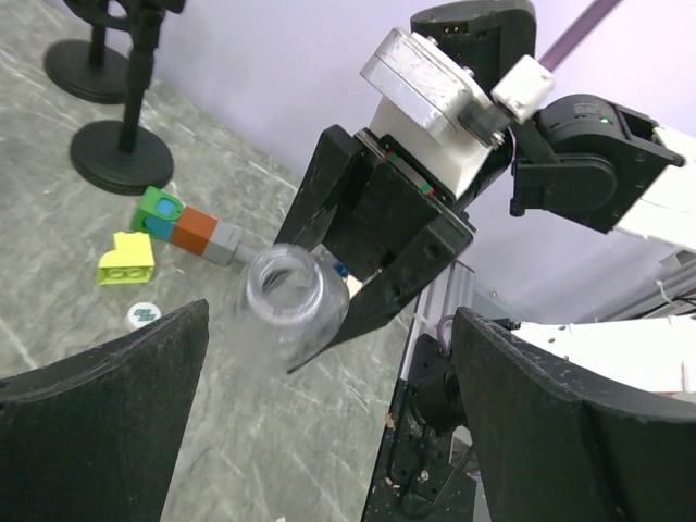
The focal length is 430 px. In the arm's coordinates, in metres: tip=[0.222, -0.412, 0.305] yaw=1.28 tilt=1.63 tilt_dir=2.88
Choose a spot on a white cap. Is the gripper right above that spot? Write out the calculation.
White cap: pixel (144, 312)
Going straight down, the gripper lands at: (168, 502)
Gap right in the picture ≈ -0.069 m
Gap up in the picture ≈ 0.148 m
Picture right, in the arm's axes = (cos(yaw), sin(yaw)) = (cos(1.28), sin(1.28)) = (0.287, 0.958)
Picture up, in the arm's axes = (-sin(yaw), cos(yaw)) = (-0.958, 0.287)
Move = gap right × picture right + gap up × picture up = -0.069 × (0.287, 0.958) + 0.148 × (-0.958, 0.287) = (-0.162, -0.024) m
New position = tip + move = (0.222, -0.412) + (-0.162, -0.024) = (0.060, -0.436) m
Length of the move = √((-0.162)² + (-0.024)²) = 0.164 m
Lined up (within 0.02 m)? 0.164 ≥ 0.02, so no
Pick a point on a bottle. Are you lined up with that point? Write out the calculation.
Bottle: pixel (290, 299)
Going straight down, the gripper lands at: (168, 502)
Gap right in the picture ≈ -0.008 m, after correcting for the viewing angle (in raw pixels, the point is right of the landing spot)
Gap up in the picture ≈ 0.017 m
Picture right, in the arm's axes = (cos(yaw), sin(yaw)) = (cos(1.28), sin(1.28)) = (0.287, 0.958)
Picture up, in the arm's axes = (-sin(yaw), cos(yaw)) = (-0.958, 0.287)
Move = gap right × picture right + gap up × picture up = -0.008 × (0.287, 0.958) + 0.017 × (-0.958, 0.287) = (-0.019, -0.003) m
New position = tip + move = (0.222, -0.412) + (-0.019, -0.003) = (0.203, -0.415) m
Length of the move = √((-0.019)² + (-0.003)²) = 0.019 m
Lined up (within 0.02 m)? 0.019 < 0.02, so yes
